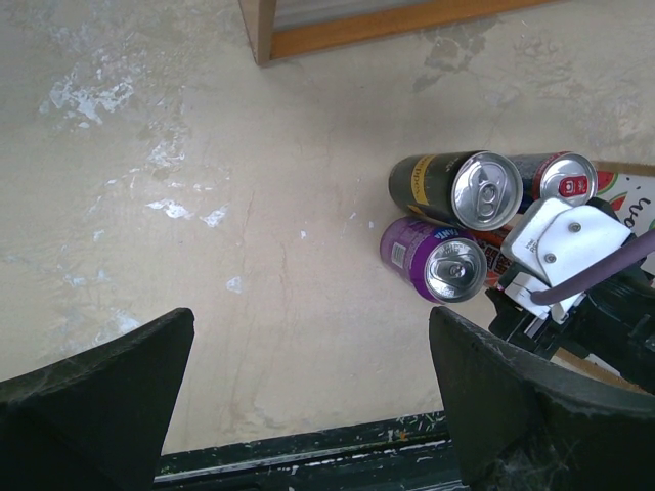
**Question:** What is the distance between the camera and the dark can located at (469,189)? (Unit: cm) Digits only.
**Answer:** 27.3

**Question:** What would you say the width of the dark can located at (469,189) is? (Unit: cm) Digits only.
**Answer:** 5.0

